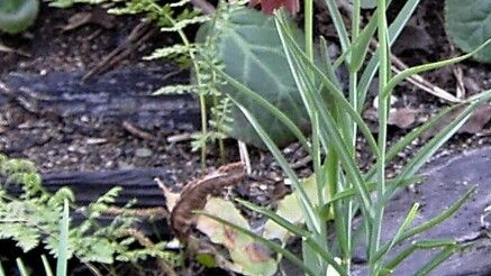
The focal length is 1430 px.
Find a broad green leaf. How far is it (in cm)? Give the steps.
Location: (255, 72)
Endpoints: (232, 9), (282, 144)
Size in pixels = √((282 − 232)² + (144 − 9)²) = 144 px
True size ≈ 11.6 cm
Distance = focal length × true size ÷ size in pixels = 1430 × 11.6 ÷ 144 = 115.2 cm
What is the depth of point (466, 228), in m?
1.04
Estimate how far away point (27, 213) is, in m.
1.04
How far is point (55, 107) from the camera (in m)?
1.19
